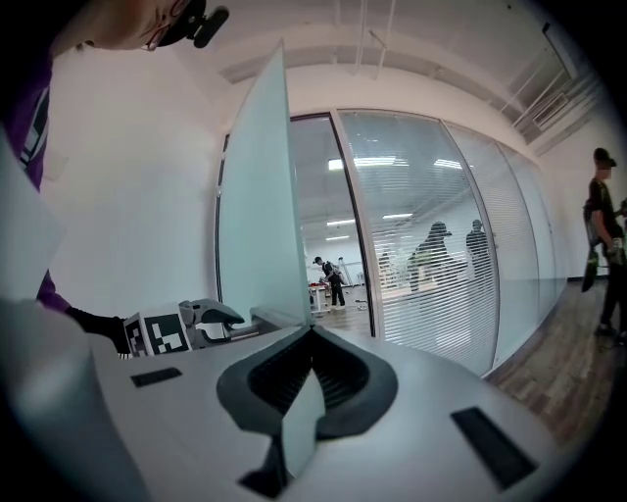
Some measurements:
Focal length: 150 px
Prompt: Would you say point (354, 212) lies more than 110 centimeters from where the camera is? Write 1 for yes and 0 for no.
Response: 0

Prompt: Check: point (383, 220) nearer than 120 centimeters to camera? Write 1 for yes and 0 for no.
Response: 1

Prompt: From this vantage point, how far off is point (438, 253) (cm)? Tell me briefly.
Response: Along the camera's viewing axis, point (438, 253) is 75.9 centimeters out.

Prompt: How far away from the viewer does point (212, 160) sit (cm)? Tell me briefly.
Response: Point (212, 160) sits 81.4 centimeters from the camera.

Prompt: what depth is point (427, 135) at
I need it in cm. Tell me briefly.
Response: The z-distance from the camera to point (427, 135) is 86.3 centimeters.

